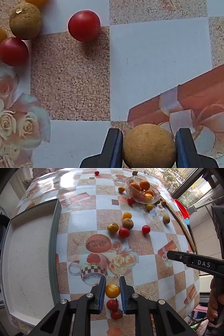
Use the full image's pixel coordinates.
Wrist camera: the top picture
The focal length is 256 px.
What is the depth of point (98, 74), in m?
0.167
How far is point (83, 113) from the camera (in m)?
0.166
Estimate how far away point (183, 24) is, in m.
0.159
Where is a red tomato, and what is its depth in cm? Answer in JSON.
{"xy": [84, 25], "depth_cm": 15.5}
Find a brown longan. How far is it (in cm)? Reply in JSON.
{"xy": [149, 150], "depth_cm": 10.7}
